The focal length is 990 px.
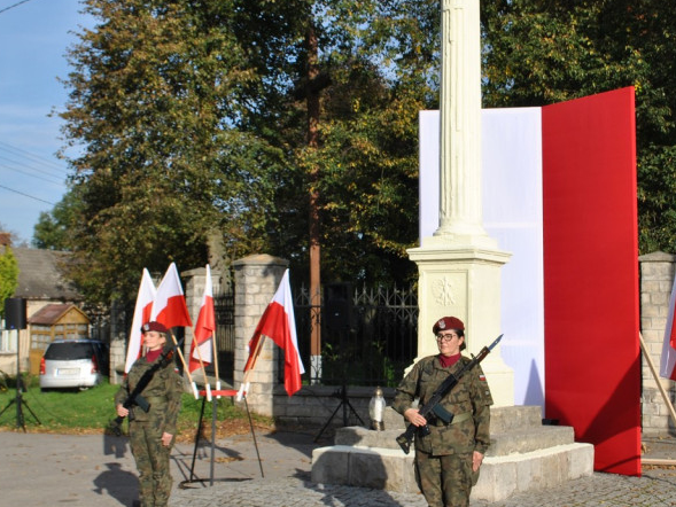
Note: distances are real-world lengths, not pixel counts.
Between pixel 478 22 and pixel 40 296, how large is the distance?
4000cm

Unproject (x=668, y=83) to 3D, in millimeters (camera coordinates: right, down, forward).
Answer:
(6634, -3421, 19579)

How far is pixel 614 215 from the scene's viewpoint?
11.4 metres

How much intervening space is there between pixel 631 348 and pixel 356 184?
10517mm

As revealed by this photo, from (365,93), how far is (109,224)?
7.34 meters

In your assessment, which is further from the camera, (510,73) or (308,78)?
(308,78)

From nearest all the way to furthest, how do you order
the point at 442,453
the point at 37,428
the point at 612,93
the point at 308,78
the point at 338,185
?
the point at 442,453 < the point at 612,93 < the point at 37,428 < the point at 338,185 < the point at 308,78

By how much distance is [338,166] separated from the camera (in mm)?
20697

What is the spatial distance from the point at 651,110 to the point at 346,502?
12287mm

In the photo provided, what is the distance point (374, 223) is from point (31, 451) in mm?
9258

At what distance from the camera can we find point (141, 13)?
23.5 metres

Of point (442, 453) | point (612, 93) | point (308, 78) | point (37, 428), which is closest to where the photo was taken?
point (442, 453)

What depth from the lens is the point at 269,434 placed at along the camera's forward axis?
16745 millimetres

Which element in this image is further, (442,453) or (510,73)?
(510,73)

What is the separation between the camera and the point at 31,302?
4748 centimetres

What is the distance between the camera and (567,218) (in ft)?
39.4

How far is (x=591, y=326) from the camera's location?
11.6m

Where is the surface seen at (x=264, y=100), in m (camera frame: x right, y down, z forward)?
(-1.90, -3.98, 25.74)

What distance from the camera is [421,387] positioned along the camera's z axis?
23.9 feet

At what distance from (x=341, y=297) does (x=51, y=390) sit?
46.3ft

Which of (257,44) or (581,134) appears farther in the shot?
(257,44)

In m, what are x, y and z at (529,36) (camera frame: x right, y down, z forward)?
(3.88, -4.40, 19.84)

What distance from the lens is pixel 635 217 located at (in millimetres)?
11098
